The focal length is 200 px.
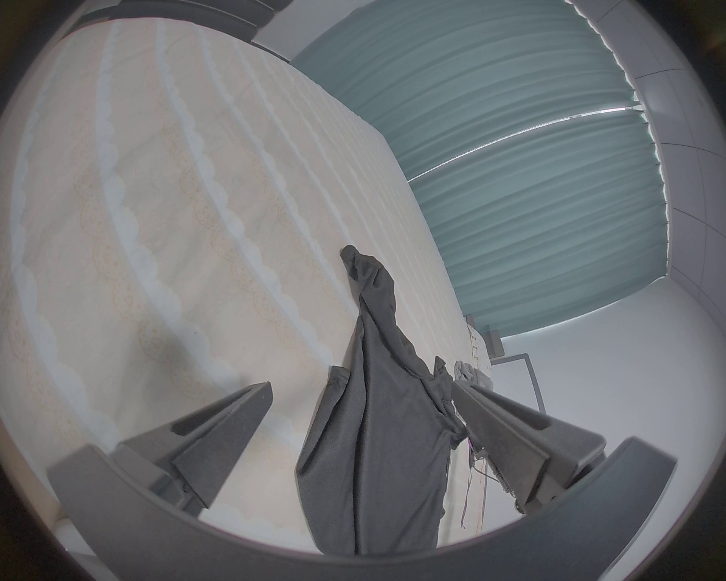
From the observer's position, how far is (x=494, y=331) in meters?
1.71

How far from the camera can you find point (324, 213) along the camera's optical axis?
247mm

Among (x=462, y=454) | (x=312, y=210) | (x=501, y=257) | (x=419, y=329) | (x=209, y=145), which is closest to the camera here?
(x=209, y=145)

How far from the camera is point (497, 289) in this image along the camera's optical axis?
1521 mm

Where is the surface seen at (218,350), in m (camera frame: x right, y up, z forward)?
(-0.092, -0.039, 0.105)

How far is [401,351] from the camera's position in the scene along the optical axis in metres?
0.27

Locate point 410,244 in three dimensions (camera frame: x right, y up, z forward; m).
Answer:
(0.149, 0.139, 0.582)

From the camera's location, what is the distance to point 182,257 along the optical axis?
9.9 cm

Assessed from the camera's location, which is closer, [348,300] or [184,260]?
[184,260]

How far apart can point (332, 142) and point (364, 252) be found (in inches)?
10.00

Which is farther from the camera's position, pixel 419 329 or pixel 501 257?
pixel 501 257

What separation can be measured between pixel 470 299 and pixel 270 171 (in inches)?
72.81

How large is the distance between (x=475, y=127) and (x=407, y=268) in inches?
55.56

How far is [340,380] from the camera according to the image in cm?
17.1

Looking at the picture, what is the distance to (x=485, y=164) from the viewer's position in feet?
3.66

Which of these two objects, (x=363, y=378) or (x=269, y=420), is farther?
(x=363, y=378)

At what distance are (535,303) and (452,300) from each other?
1143mm

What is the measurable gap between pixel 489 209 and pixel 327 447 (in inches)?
65.98

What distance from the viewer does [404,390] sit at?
0.27m

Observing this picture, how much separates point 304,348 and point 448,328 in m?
0.68

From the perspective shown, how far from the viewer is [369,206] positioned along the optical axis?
0.39m

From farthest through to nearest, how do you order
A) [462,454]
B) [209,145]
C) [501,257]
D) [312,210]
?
[501,257]
[462,454]
[312,210]
[209,145]

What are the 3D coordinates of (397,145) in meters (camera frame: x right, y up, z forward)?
(0.269, 1.100, 1.271)
